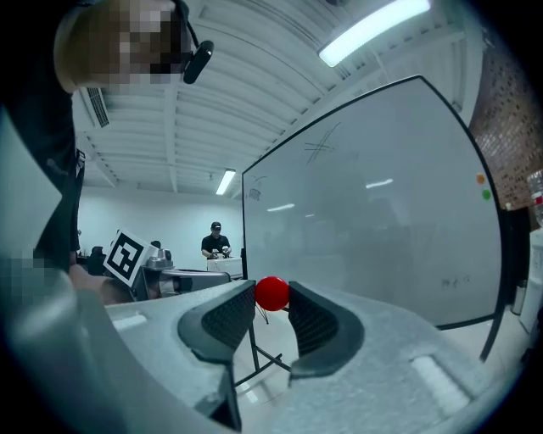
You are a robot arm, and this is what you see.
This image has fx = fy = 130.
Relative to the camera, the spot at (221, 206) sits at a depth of 148.5 in.
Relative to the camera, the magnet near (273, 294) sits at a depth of 4.1 in.
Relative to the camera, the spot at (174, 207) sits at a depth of 119.3 in.
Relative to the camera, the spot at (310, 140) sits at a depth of 21.2 in.
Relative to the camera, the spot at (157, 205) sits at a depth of 109.4 in.
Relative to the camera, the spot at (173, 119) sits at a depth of 49.2 in.
